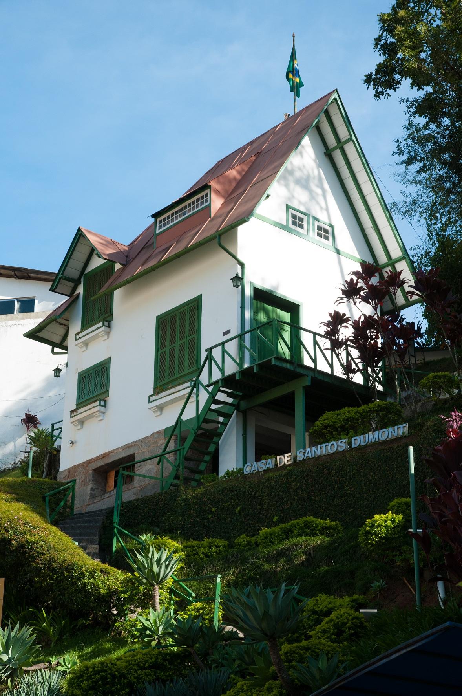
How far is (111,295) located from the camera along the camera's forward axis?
945 inches

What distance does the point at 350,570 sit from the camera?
1234 centimetres

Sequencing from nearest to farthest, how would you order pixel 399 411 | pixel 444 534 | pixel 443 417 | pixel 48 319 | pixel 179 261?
pixel 444 534 → pixel 443 417 → pixel 399 411 → pixel 179 261 → pixel 48 319

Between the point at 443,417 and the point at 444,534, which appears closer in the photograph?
the point at 444,534

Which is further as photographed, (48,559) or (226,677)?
(48,559)

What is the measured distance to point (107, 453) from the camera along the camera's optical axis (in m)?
22.2

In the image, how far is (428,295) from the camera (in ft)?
52.9

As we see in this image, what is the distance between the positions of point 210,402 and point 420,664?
1278 centimetres

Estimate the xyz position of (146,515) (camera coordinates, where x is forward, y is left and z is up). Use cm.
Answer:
(1772, 169, -335)

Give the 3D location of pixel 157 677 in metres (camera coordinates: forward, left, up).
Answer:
(10.06, 0.84, -3.75)

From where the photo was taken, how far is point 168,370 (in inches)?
829

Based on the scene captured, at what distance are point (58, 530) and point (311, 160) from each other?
1174 centimetres

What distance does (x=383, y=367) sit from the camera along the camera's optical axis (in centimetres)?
2159

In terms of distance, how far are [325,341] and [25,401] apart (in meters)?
15.1

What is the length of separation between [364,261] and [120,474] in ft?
31.0

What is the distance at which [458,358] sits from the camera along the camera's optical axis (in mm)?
21453

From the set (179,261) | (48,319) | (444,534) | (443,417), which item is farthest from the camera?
(48,319)

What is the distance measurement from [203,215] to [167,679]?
1356 cm

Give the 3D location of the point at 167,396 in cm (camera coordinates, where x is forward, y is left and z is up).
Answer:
(2067, 148, -114)

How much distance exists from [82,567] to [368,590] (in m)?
4.76

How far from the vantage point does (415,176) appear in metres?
25.7

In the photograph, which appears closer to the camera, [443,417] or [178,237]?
[443,417]

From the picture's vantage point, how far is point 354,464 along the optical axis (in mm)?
15016
